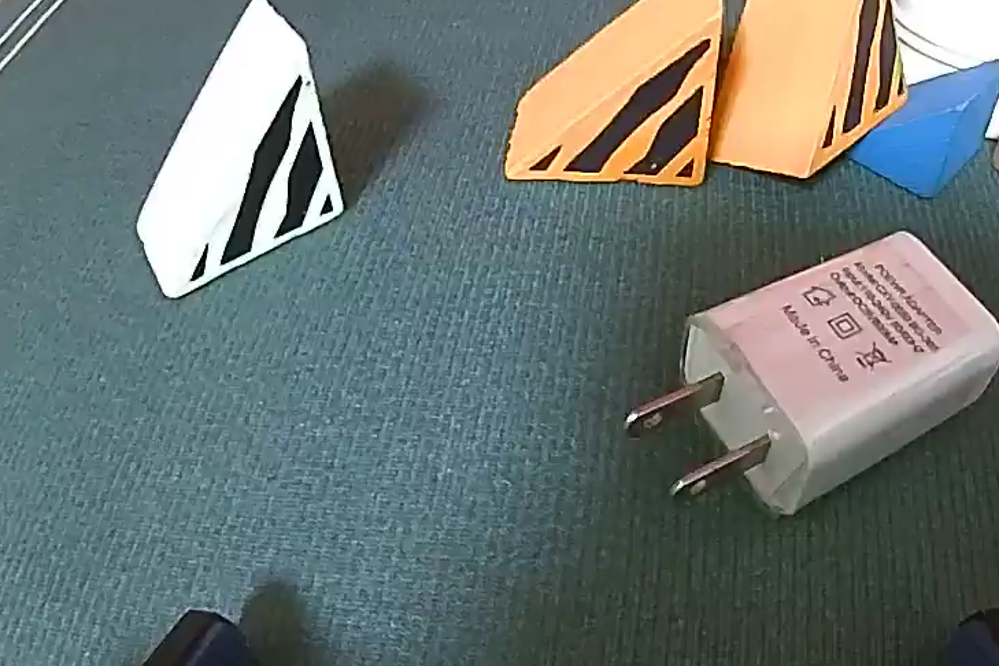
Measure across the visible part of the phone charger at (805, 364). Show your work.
True size: about 3.1 cm
Endpoints: (758, 288), (869, 468)
Size in the image = sqrt((869 - 758)^2 + (468 - 288)^2) = 211 px
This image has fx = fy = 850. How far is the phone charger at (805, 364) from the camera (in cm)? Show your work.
Distance = focal length * true size / size in the image = 850 * 3.1 / 211 = 12.5 cm
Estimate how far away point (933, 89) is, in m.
0.164
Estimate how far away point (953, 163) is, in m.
0.164
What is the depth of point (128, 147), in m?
0.186
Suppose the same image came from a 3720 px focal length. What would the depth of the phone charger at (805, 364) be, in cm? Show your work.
Distance = focal length * true size / size in the image = 3720 * 3.1 / 211 = 54.7 cm
